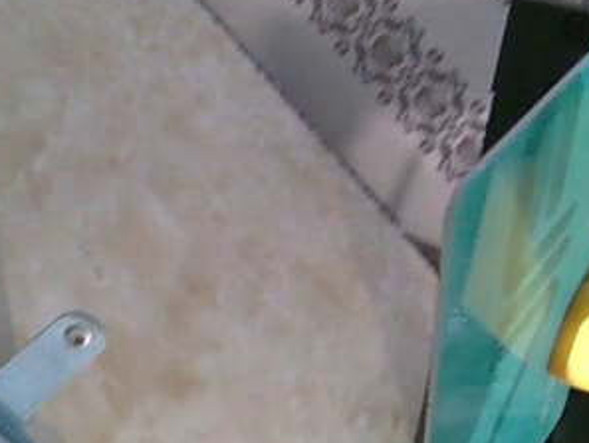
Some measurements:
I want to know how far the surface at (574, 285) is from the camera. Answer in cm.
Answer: about 11.5 cm
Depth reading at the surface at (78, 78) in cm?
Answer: about 46.0 cm
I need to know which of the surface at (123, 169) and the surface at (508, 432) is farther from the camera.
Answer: the surface at (123, 169)
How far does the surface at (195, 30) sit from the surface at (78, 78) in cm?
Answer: about 17.5 cm
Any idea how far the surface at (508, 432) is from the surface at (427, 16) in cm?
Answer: about 60.8 cm
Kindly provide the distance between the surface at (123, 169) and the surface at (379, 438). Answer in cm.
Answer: about 22.2 cm
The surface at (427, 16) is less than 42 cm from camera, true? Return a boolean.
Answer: false
